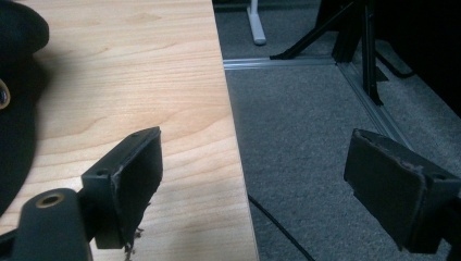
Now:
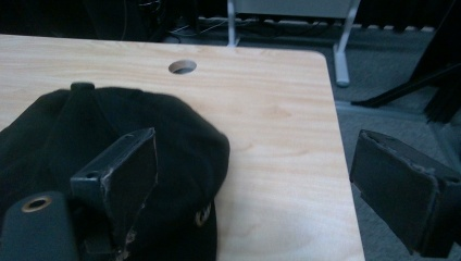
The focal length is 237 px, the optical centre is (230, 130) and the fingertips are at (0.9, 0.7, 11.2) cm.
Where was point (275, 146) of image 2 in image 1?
[138, 44]
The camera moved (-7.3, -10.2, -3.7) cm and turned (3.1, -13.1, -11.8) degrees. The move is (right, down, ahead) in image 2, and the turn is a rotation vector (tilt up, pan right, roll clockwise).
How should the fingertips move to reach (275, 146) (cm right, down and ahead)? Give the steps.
Same point in image 1: (138, 44)
Lens distortion: small
With the camera's turn undone = (138, 44) rotated by (-3.1, 13.1, 11.8) degrees = (213, 52)
Disparity in y = 52 - 146 = -94 px
Pixels from centre = 52 - 130 = -78 px
Depth = (focal length * move down - pixels from centre * move ahead) / disparity = (237 * (-10.2) - (-78) * (-3.7)) / (-94) = (-2417.4 - 288.6) / (-94) = -2706 / (-94) = 28.8 cm
Right of the camera = (x - centre x) * depth / focal length = (275 - 230) * 28.8 / 237 = 5.5 cm
Down from the camera = (y - centre y) * depth / focal length = (146 - 130) * 28.8 / 237 = 1.9 cm
From the fingertips = (right, down, depth) - fingertips = (5.5, 1.9, 28.8) - (0.9, 0.7, 11.2) = (4.6, 1.2, 17.6) cm
Would the fingertips close on that exact spot? no
